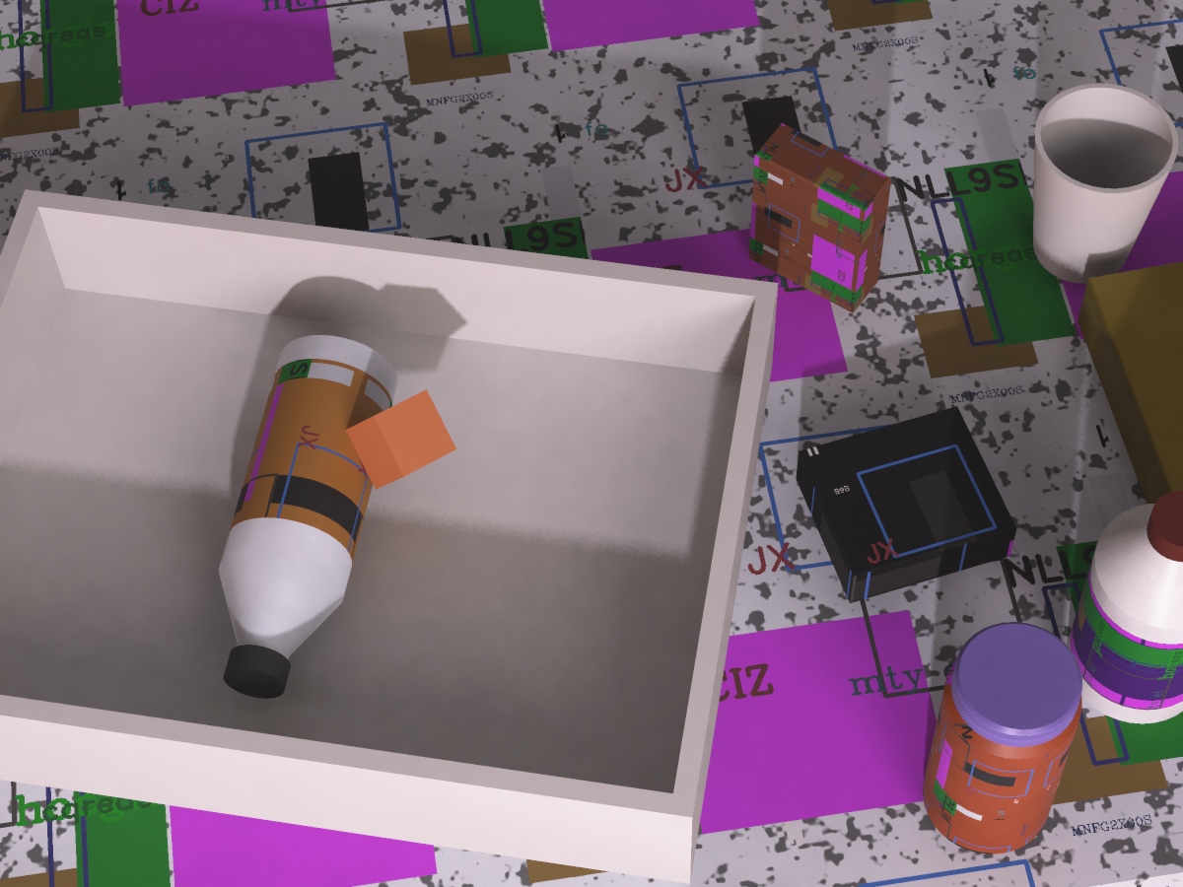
The bottle near (300, 506) sits 1.21 m from the camera.
The camera sees the jar near (1003, 737) at a depth of 1.07 m.
Pixel (224, 414) has a depth from the camera of 1.32 m.
Looking through the camera, the block near (401, 440) is about 1.22 m away.
The distance between the lens and the box near (904, 504) is 1.25 m.
Seen from the camera, pixel (841, 510) lies at a depth of 1.25 m.
The depth of pixel (568, 543) is 1.27 m.
